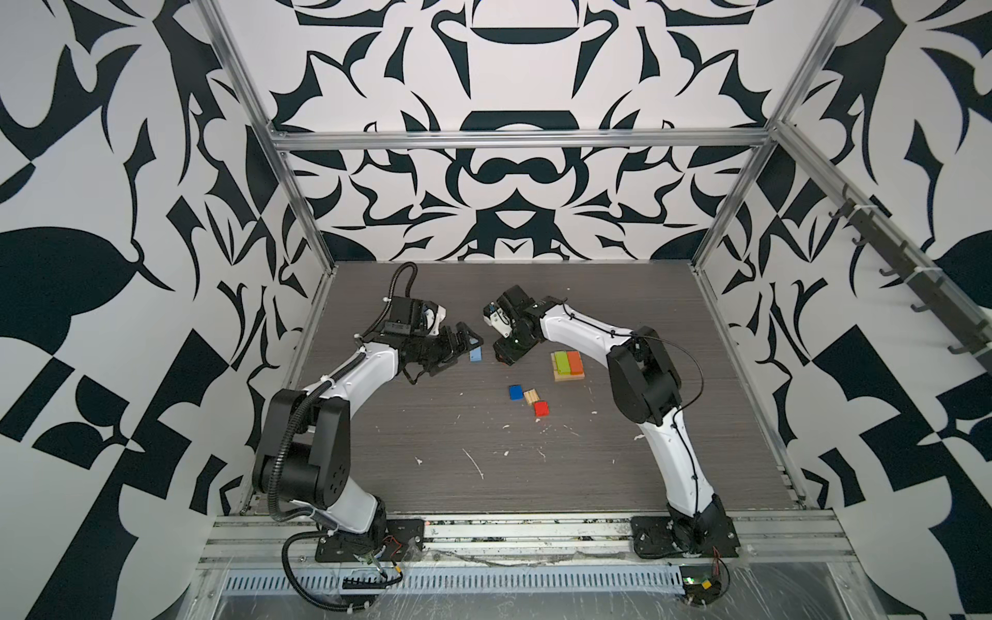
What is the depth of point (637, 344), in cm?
63.6
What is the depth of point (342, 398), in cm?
49.3
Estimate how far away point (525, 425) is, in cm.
90.5
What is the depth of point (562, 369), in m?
0.968
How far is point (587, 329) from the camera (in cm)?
66.7
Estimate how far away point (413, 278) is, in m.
0.818
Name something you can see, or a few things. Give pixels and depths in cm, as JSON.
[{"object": "lime green wood block", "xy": [561, 357], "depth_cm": 99.2}, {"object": "dark blue wood cube", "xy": [516, 392], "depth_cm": 94.3}, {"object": "small natural wood cube", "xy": [531, 396], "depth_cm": 93.5}]
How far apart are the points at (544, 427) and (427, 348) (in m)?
0.338
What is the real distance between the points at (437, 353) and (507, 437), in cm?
26.7
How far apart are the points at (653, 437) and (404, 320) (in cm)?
47.3
